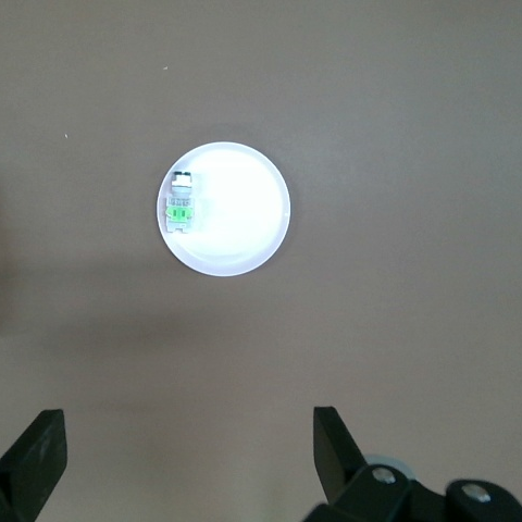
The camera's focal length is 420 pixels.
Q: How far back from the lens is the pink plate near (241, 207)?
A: Its depth is about 23.3 inches.
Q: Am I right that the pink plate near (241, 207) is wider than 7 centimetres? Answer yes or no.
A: Yes
